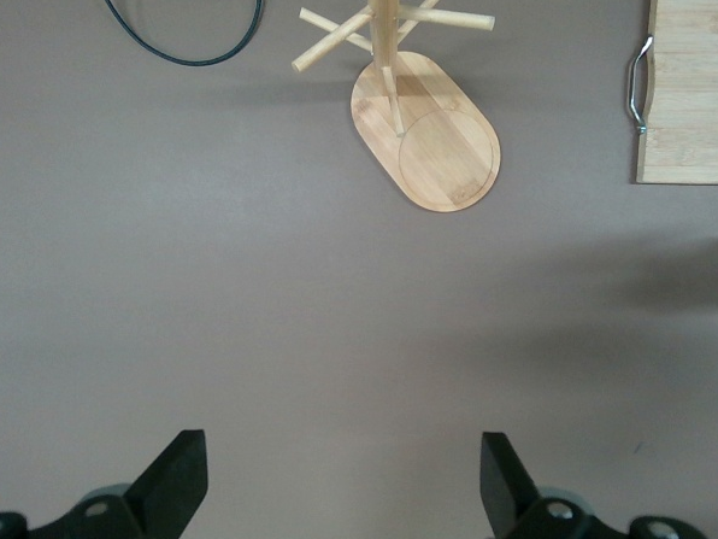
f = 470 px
Query: dist the point at (612, 300) to the point at (117, 176) in centimetres?
Result: 68.0 cm.
Query: What distance separates the point at (612, 300) from the camera in centimetres?
Result: 60.9 cm.
Query: Say how far the point at (458, 328) is from the point at (221, 291). In centimetres, please.
Result: 32.5 cm.
Query: Length of the straight line joining the point at (293, 150) and the point at (140, 57) in centimetres?
Result: 23.1 cm.
